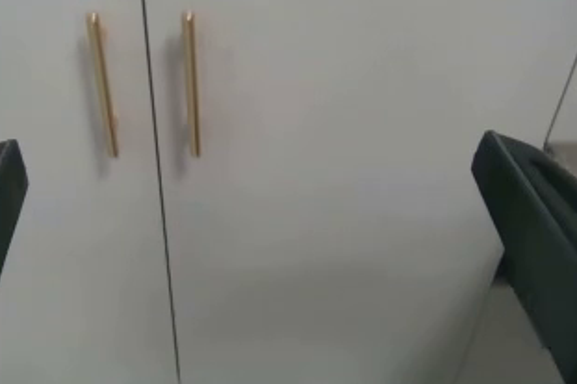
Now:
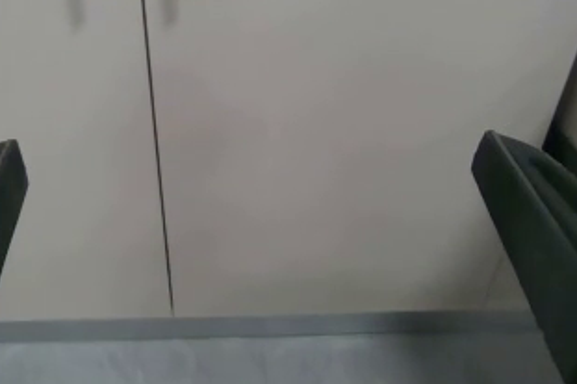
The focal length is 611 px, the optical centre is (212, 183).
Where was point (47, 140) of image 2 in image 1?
[64, 254]
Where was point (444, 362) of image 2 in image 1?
out of view
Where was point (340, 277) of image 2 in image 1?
[327, 360]
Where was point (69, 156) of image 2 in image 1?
[92, 270]
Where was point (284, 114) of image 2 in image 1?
[277, 238]
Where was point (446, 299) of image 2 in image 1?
[421, 377]
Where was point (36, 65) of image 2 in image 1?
[65, 203]
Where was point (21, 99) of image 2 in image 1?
[52, 228]
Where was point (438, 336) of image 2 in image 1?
out of view
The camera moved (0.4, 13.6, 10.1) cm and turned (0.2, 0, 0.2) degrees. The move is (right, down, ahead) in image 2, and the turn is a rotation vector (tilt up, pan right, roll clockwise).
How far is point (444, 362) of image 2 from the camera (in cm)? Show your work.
Same point in image 1: out of view, so can't triangulate
Depth ≈ 85.9 cm
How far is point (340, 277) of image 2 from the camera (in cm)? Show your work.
Same point in image 1: (327, 360)
Lens distortion: small
Corrected for the turn = (327, 360) rotated by (-0.2, 0, -0.2) degrees = (328, 362)
Disparity in y = 362 − 277 = 85 px
Pixels from centre = 362 − 183 = 179 px
Depth = (focal length × move down − pixels from centre × move ahead) / disparity = (611 × 13.6 − 179 × 10.1) / 85 = (8309.6 − 1807.9) / 85 = 6501.7 / 85 = 76.5 cm
